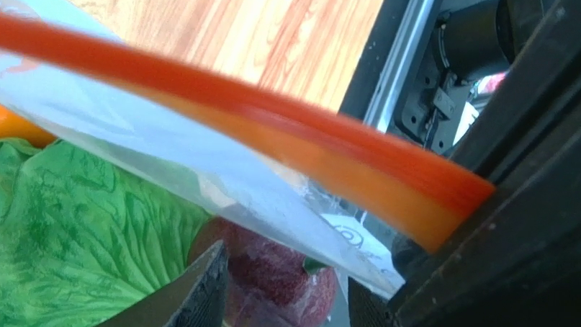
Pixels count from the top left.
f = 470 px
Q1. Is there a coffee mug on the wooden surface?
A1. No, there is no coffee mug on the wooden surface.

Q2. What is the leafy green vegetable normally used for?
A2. Eating, such as in salads

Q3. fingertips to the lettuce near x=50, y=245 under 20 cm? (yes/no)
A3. yes

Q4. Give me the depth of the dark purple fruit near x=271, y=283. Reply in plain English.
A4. That's 14.0 cm.

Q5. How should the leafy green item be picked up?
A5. Gently, without crushing the leaves

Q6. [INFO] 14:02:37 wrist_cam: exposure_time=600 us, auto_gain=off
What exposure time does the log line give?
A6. The log line gives an exposure time of 600 us.

